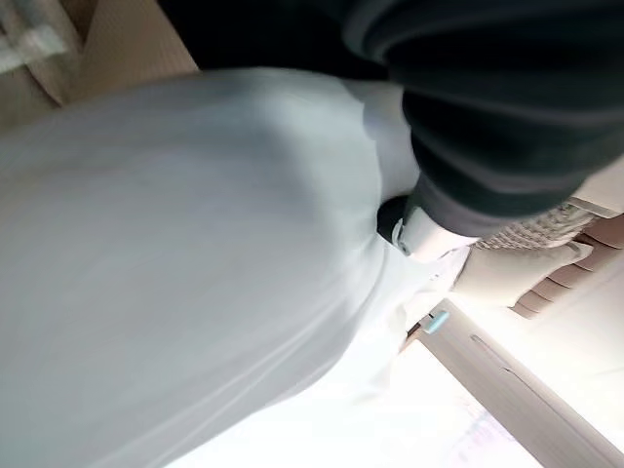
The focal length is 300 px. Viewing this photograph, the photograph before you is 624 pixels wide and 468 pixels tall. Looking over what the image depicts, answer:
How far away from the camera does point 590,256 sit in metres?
1.085

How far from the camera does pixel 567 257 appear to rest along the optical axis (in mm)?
1067

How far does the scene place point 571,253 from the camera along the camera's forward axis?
106.3 cm

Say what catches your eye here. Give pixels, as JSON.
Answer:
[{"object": "white cloth", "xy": [196, 273]}]
